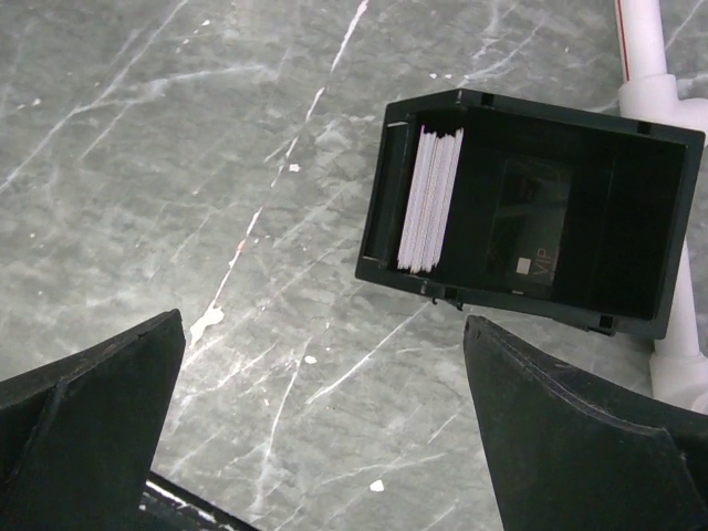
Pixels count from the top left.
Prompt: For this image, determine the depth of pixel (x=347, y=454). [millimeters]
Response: 357 millimetres.

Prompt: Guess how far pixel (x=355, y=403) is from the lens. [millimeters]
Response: 356 millimetres.

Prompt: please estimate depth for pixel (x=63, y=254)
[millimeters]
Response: 358 millimetres.

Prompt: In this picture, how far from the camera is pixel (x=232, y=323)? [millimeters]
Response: 357 millimetres.

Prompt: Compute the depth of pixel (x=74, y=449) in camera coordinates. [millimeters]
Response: 87 millimetres.

